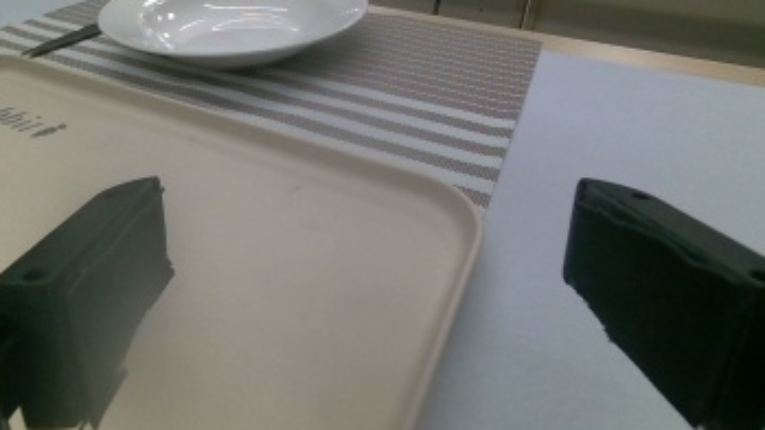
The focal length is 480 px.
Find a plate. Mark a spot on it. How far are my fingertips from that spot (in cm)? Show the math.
Where the fingertips would meet: at (359, 196), depth ≈ 11.2 cm
Plate: at (233, 18), depth ≈ 42.9 cm
Forward = object depth − fingertip depth = 42.9 − 11.2 = 31.7 cm
Right of the fingertips ≈ -8.8 cm
Down from the fingertips ≈ -14.2 cm
Straight-line distance = √(forward² + right² + down²) = √(31.7² + (-8.8)² + (-14.2)²) = 35.8 cm
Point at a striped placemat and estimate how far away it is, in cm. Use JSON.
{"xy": [404, 93], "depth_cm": 32.5}
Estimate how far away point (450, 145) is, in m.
0.276
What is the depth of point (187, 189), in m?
0.240
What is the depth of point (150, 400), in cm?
15.5
